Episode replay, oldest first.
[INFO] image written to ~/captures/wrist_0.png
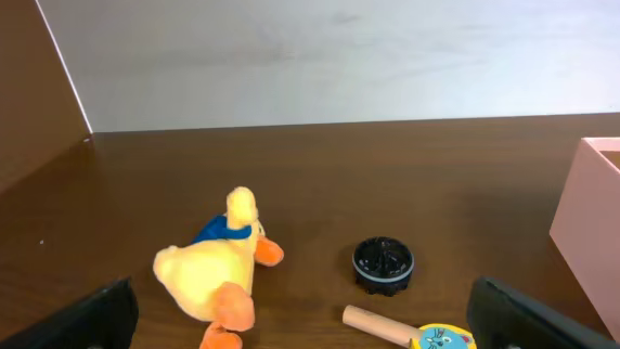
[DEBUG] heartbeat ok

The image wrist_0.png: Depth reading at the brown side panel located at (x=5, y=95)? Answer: around 53.9cm
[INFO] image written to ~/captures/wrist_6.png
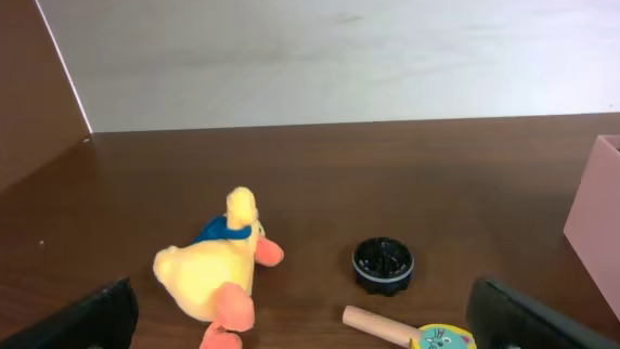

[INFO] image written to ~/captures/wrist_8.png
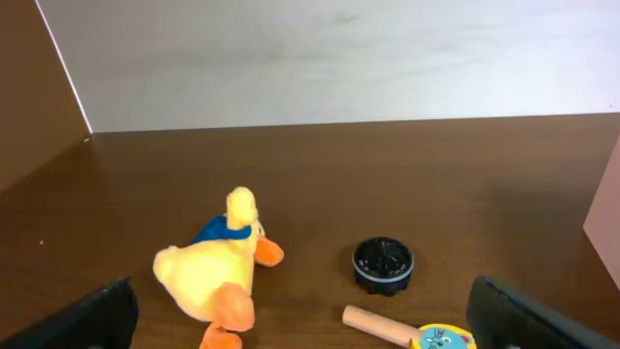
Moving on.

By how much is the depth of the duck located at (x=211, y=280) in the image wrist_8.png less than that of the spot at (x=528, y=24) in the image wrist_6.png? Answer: 24.5cm
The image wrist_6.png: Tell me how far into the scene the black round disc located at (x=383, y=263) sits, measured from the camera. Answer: around 30.4cm
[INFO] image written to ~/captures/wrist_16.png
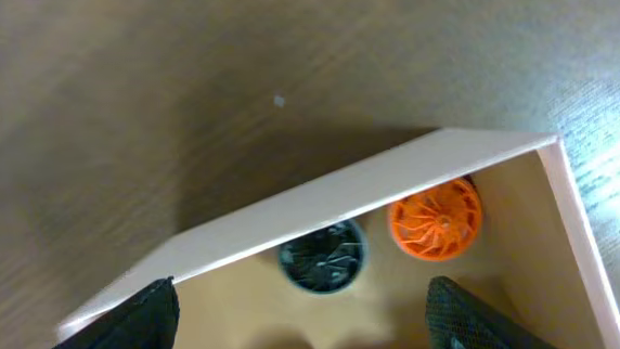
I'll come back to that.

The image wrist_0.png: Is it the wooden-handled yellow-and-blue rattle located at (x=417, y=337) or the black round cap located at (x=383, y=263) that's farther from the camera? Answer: the black round cap
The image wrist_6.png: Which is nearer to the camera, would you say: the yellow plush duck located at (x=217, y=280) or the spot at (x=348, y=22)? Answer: the yellow plush duck located at (x=217, y=280)
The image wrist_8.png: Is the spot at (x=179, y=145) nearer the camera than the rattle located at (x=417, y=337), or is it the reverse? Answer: the rattle located at (x=417, y=337)
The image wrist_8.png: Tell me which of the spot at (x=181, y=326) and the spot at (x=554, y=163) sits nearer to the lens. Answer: the spot at (x=181, y=326)
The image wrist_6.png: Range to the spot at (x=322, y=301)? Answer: around 30.2cm
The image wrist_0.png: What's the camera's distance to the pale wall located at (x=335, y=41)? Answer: around 55.7cm
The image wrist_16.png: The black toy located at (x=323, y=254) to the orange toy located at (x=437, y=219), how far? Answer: around 6.6cm
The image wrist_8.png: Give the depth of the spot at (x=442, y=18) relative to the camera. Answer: around 52.2cm
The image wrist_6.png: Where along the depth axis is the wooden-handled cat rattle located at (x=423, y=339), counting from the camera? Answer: around 24.4cm
